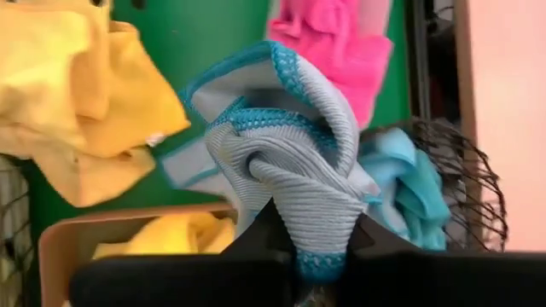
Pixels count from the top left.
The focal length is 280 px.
To align with the gripper, the yellow cloth near (184, 233) must be shifted in the image frame to the right.
The gold basket near (15, 247) is out of line with the gripper, and to fix that it must be moved in the image to the right.
